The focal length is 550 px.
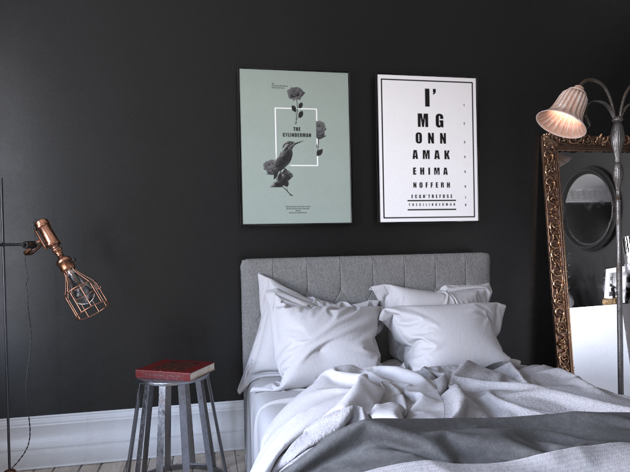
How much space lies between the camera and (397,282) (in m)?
3.78

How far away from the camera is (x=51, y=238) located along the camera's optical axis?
281cm

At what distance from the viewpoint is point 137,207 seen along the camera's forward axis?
3.60 meters

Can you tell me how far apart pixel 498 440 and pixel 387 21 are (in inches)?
123

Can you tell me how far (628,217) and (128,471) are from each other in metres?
3.98

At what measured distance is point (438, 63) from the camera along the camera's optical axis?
13.1 ft

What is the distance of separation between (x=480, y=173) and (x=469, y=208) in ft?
0.97

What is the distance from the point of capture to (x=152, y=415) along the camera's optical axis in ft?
11.8

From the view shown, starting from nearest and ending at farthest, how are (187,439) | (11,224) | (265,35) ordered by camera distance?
(187,439) < (11,224) < (265,35)

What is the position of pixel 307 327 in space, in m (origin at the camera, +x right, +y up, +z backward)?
(-0.04, -0.47, -3.15)

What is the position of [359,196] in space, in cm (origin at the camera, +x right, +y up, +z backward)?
(32, 36, -390)

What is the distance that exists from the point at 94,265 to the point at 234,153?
1179mm

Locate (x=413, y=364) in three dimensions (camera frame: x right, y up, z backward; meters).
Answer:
(0.58, -0.70, -3.24)

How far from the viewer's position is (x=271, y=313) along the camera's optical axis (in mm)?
3349

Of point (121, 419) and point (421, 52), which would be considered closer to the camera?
point (121, 419)

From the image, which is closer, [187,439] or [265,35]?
[187,439]

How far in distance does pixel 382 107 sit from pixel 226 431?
8.20 ft

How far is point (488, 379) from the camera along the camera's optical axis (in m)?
2.73

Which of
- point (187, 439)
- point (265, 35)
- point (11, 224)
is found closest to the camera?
point (187, 439)

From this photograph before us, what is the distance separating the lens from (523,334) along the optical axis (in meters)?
4.16

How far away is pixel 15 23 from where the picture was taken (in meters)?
3.44

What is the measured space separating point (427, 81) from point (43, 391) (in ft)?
11.0

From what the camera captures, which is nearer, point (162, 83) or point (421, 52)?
point (162, 83)
